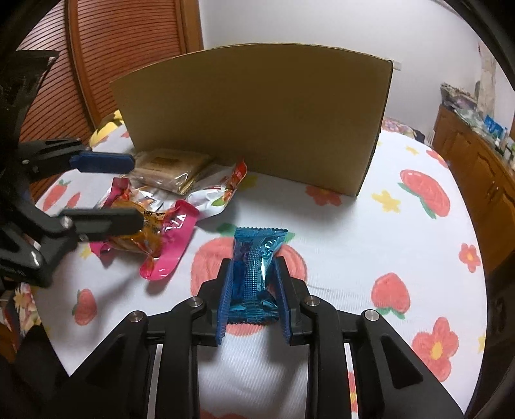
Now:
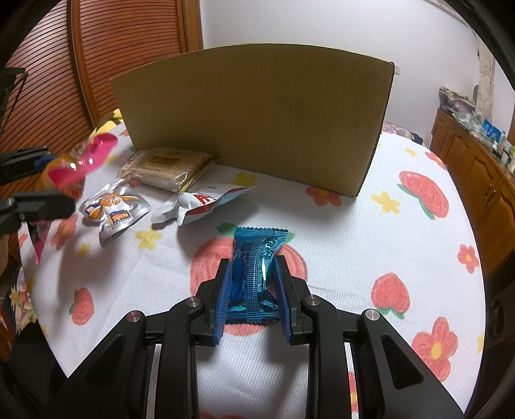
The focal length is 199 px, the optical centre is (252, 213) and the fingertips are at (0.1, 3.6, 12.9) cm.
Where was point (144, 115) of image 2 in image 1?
[143, 117]
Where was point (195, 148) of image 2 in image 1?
[196, 149]
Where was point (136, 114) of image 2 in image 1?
[137, 115]
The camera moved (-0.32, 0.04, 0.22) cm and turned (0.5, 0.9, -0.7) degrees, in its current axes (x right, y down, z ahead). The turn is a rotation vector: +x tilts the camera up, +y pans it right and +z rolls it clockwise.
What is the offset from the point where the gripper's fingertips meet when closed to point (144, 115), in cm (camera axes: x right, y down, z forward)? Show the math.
In image 1: (143, 117)
Lens distortion: too large to triangulate
Depth ≈ 19.1 cm
Right of the camera ≈ -12.9 cm
Down from the camera ≈ -11.7 cm
Offset = (right, down, depth) - fingertips = (-12.9, -11.7, 19.1) - (0.1, 3.6, 12.9) = (-13.0, -15.3, 6.2) cm
Would the fingertips close on that exact spot? no
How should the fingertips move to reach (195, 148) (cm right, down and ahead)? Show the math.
In image 1: (196, 149)
Lens distortion: small
Corrected for the turn = (196, 149) rotated by (-0.5, -0.9, 0.7) degrees = (194, 150)
Disparity in y = 150 - 148 = 2 px, too small to triangulate
Depth ≈ 20.2 cm
Right of the camera ≈ -6.2 cm
Down from the camera ≈ -7.0 cm
Offset = (right, down, depth) - fingertips = (-6.2, -7.0, 20.2) - (0.1, 3.6, 12.9) = (-6.3, -10.6, 7.3) cm
Would the fingertips close on that exact spot? no
